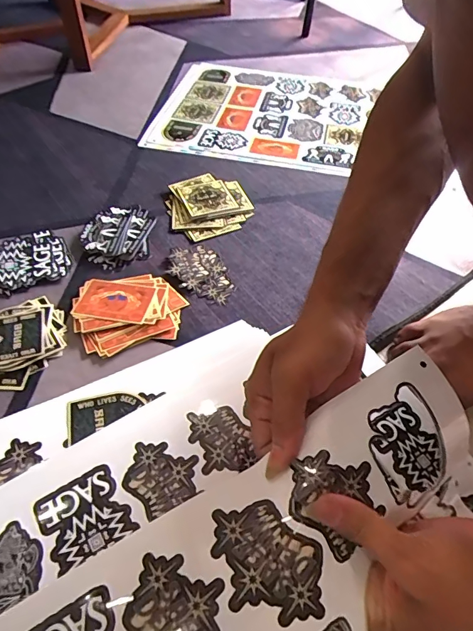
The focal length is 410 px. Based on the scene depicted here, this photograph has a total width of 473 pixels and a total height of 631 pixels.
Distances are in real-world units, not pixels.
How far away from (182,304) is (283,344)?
202 mm

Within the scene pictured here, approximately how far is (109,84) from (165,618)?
0.85 metres

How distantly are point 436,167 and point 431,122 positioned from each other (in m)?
0.03

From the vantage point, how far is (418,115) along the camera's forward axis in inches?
12.98

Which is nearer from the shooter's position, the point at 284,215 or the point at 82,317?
the point at 82,317

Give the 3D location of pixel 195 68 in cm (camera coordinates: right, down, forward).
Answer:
(-8.2, -49.1, 82.3)

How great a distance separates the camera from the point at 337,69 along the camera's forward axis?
845mm

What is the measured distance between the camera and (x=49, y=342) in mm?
412

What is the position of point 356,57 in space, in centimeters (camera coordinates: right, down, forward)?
(25.2, -54.4, 87.4)

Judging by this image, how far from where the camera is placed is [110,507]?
0.30 metres

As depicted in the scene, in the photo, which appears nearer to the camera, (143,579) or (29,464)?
(143,579)

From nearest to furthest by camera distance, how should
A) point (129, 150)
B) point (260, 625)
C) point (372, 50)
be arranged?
point (260, 625), point (129, 150), point (372, 50)

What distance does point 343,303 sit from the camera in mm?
292

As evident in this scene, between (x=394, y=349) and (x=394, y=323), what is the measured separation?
43 mm

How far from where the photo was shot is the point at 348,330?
0.29 metres

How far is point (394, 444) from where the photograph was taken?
0.35 meters

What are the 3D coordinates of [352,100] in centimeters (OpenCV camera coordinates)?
(21.1, -39.2, 75.6)

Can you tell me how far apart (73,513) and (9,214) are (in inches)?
16.05

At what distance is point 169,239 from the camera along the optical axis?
52.3 cm

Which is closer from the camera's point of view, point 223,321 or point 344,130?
point 223,321

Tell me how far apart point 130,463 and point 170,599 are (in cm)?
11.2

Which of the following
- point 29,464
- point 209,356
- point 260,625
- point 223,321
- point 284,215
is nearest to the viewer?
point 260,625

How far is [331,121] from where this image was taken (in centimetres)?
72.2
